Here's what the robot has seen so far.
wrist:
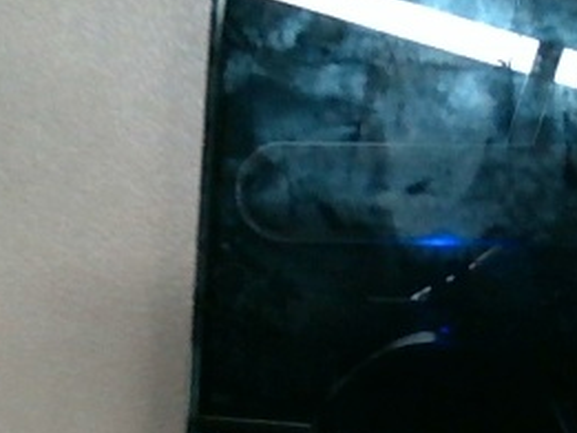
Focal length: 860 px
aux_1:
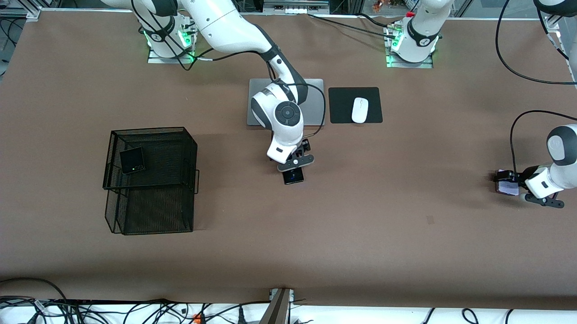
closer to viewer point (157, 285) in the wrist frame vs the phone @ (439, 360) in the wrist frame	The phone @ (439, 360) in the wrist frame.
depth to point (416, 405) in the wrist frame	0.122 meters.
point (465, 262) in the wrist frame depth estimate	0.120 meters.
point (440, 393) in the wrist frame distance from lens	0.122 meters.
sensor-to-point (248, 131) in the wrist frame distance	0.126 meters.
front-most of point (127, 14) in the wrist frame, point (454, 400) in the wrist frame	Point (454, 400) in the wrist frame.
